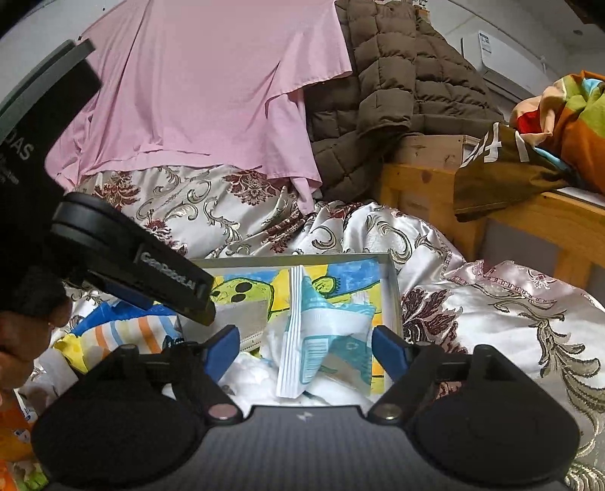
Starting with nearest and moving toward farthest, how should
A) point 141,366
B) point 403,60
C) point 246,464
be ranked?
point 246,464 → point 141,366 → point 403,60

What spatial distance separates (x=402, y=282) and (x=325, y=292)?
93mm

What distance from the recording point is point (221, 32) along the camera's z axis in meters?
0.759

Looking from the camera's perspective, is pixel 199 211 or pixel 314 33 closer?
pixel 199 211

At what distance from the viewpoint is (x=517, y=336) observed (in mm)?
155

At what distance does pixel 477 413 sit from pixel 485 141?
0.409 metres

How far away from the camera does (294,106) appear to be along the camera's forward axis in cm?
65.5

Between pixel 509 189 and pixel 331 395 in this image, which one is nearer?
pixel 331 395

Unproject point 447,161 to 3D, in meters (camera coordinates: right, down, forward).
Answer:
(0.258, -0.184, 0.443)

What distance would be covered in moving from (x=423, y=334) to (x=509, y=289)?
10.7cm

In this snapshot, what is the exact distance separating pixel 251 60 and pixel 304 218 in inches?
27.25

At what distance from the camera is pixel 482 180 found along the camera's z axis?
1.018 ft

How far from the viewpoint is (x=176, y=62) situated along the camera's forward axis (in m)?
0.753

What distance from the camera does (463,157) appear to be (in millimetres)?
404

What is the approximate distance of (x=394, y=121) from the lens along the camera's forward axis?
0.477 meters

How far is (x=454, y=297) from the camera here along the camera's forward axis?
0.237 m

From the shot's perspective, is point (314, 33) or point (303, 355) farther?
point (314, 33)

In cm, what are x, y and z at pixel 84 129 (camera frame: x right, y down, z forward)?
(-86.9, -52.0, 74.4)

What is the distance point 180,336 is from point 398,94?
56.1cm

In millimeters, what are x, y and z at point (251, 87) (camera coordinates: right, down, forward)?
(-197, -629, 852)

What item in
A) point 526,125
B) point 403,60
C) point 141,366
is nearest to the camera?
point 141,366

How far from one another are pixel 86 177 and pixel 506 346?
0.981 m

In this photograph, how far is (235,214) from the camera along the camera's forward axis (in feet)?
1.844
